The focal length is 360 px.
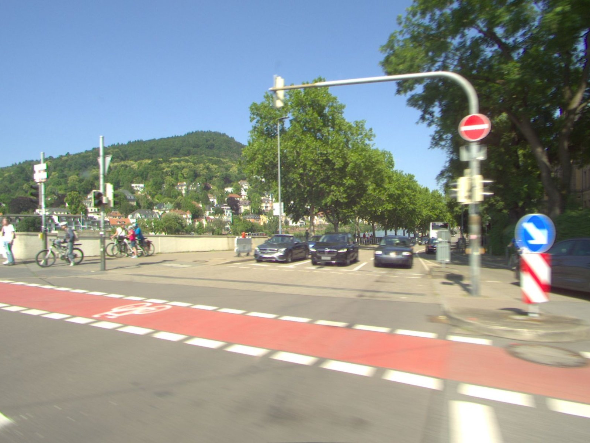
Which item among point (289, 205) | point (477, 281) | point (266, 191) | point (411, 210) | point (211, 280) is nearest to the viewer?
point (477, 281)

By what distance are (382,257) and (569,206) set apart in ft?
36.0

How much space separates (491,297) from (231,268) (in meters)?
9.72

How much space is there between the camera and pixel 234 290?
31.3 feet

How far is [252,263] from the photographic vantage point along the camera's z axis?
18052mm

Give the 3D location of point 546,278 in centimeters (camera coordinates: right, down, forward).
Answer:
(397, 86, 553)

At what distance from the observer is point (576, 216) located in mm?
17147

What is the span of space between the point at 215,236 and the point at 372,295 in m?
19.5

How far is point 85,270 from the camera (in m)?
13.6

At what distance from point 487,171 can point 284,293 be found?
18.4 metres

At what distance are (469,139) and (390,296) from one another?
13.4 ft

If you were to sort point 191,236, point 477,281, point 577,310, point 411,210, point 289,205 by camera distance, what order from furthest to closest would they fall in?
point 411,210, point 289,205, point 191,236, point 477,281, point 577,310

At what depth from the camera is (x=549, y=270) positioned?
554cm

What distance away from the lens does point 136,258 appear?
17.8 metres

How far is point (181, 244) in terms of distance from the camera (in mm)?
24001

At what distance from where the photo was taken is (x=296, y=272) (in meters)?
13.6

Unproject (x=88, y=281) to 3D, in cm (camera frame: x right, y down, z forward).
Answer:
(-616, 171, 1107)

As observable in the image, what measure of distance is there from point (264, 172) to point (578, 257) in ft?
94.9

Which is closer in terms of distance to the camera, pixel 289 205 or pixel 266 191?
pixel 266 191

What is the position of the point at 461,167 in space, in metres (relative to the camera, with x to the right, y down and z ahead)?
(11.02, -3.46, 23.60)

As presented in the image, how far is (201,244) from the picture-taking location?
25.5 m

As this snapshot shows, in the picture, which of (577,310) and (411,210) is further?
(411,210)

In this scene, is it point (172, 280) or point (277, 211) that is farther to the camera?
point (277, 211)
